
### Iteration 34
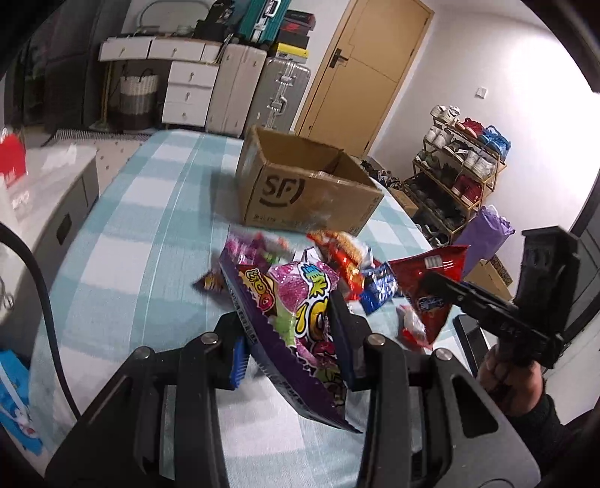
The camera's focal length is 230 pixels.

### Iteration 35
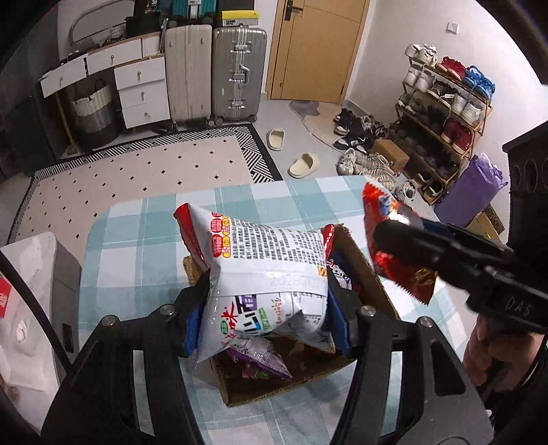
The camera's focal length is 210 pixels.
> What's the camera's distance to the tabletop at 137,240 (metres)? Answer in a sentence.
From the viewpoint of this photo, the tabletop at 137,240 is 0.332 metres away.
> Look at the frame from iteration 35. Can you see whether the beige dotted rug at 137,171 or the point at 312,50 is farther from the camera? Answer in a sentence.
For the beige dotted rug at 137,171 versus the point at 312,50, the deeper object is the point at 312,50.
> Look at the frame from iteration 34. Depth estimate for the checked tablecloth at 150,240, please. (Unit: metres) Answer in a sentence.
The z-distance from the camera to the checked tablecloth at 150,240 is 0.297 metres.
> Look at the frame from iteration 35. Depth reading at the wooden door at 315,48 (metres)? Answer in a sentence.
The distance between the lens and the wooden door at 315,48 is 1.598 metres.
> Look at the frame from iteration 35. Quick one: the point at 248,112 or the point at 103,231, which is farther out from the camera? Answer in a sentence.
Looking at the point at 103,231 and the point at 248,112, the one further back is the point at 248,112.
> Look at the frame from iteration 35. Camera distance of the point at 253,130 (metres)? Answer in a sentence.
The point at 253,130 has a depth from the camera of 1.444 metres.
